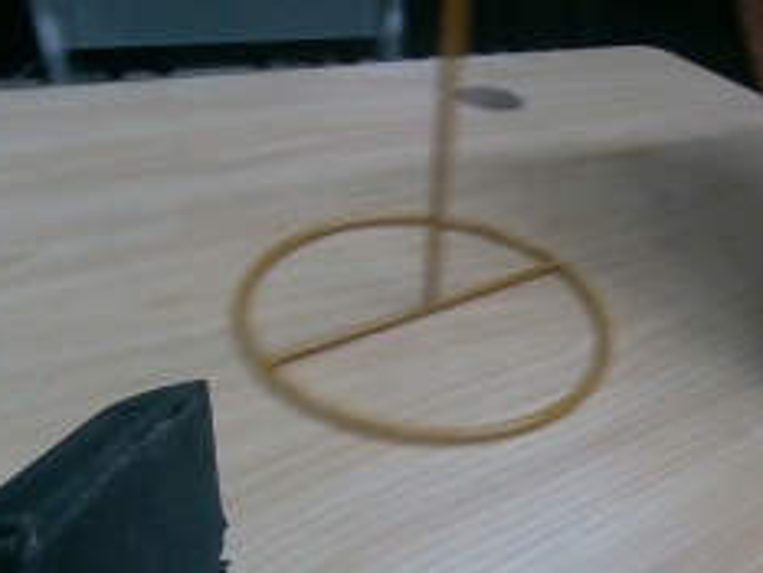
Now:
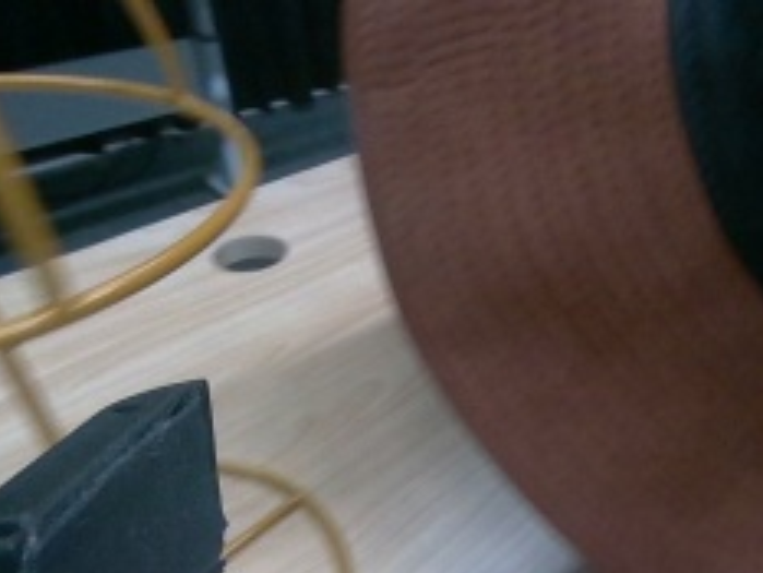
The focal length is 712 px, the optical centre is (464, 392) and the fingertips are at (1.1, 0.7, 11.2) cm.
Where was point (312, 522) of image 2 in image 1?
[568, 283]
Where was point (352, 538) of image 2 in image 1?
[605, 302]
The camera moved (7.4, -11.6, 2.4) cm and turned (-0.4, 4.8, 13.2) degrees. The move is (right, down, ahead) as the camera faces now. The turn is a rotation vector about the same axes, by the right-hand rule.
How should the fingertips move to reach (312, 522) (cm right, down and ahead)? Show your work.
Same point in image 1: (568, 283)
Lens distortion: small
Without the rotation = (568, 283) rotated by (0.4, -4.8, -13.2) degrees = (480, 265)
Parallax in y = 265 − 522 = -257 px
Pixels from centre = 265 − 392 = -127 px
Depth = (focal length × move down − pixels from centre × move ahead) ÷ parallax = (712 × (-11.6) − (-127) × 2.4) ÷ (-257) = (-8259.2 − (-304.8)) ÷ (-257) = -7954.4 ÷ (-257) = 31.0 cm
Right of the camera = (x − centre x) × depth ÷ focal length = (312 − 464) × 31.0 ÷ 712 = -6.6 cm
Down from the camera = (y − centre y) × depth ÷ focal length = (522 − 392) × 31.0 ÷ 712 = 5.7 cm
Offset = (right, down, depth) − fingertips = (-6.6, 5.7, 31.0) − (1.1, 0.7, 11.2) = (-7.7, 5.0, 19.8) cm
Between the fingers? no
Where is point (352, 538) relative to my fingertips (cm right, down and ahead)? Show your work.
Same point in image 1: (605, 302)
Lens distortion: small
Without the rotation = (605, 302) rotated by (0.4, -4.8, -13.2) degrees = (520, 275)
Parallax in y = 275 − 538 = -263 px
Pixels from centre = 275 − 392 = -117 px
Depth = (focal length × move down − pixels from centre × move ahead) ÷ parallax = (712 × (-11.6) − (-117) × 2.4) ÷ (-263) = (-8259.2 − (-280.8)) ÷ (-263) = -7978.4 ÷ (-263) = 30.3 cm
Right of the camera = (x − centre x) × depth ÷ focal length = (352 − 464) × 30.3 ÷ 712 = -4.8 cm
Down from the camera = (y − centre y) × depth ÷ focal length = (538 − 392) × 30.3 ÷ 712 = 6.2 cm
Offset = (right, down, depth) − fingertips = (-4.8, 6.2, 30.3) − (1.1, 0.7, 11.2) = (-5.9, 5.5, 19.1) cm
Between the fingers? no
